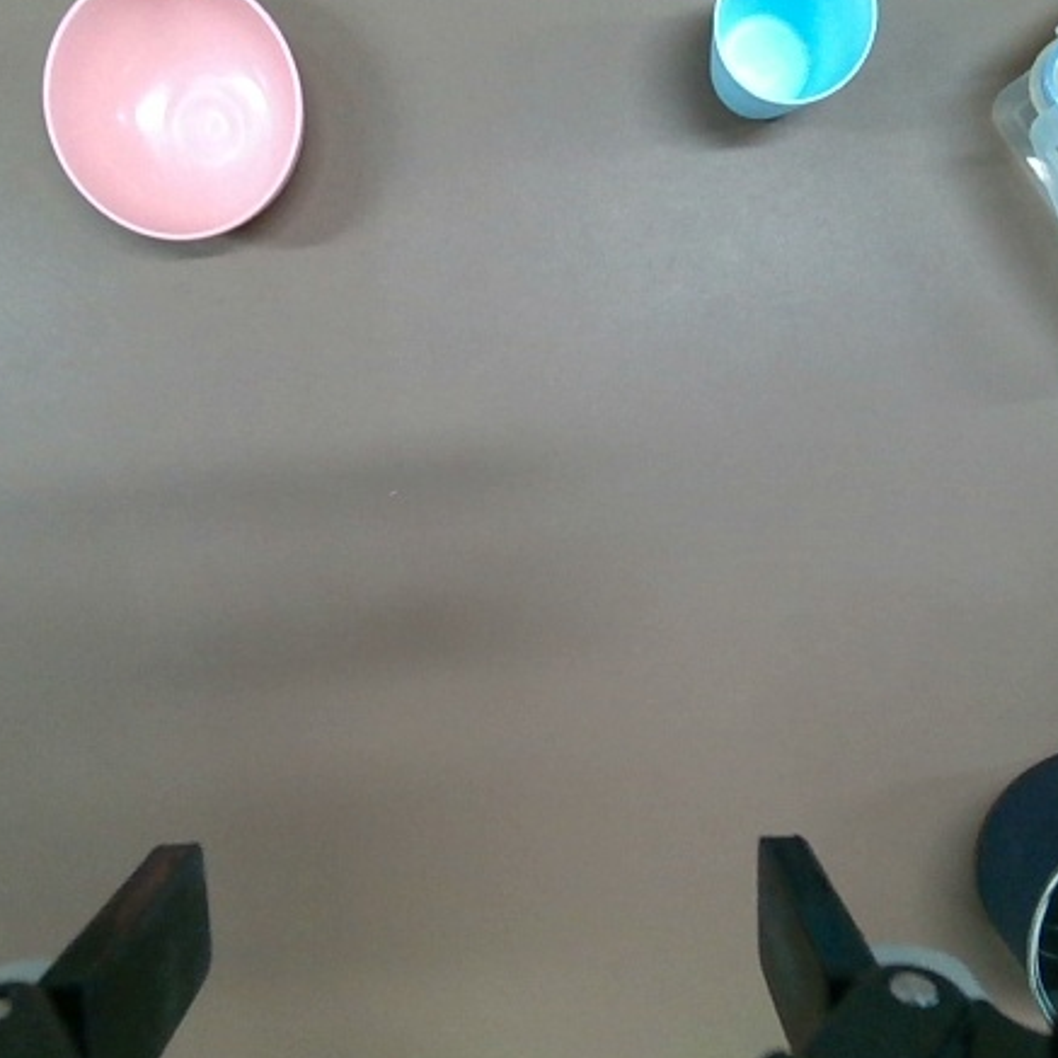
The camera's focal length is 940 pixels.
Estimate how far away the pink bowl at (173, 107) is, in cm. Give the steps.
Physical size ≈ 13.1 cm
Edge pixels: (44, 100), (301, 100)
Size in pixels = 301 - 44 = 257 px
Depth = focal length × physical size / size in pixels = 940 × 13.1 / 257 = 47.9 cm
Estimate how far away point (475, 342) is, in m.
0.547
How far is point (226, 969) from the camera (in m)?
0.628
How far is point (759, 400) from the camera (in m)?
0.550
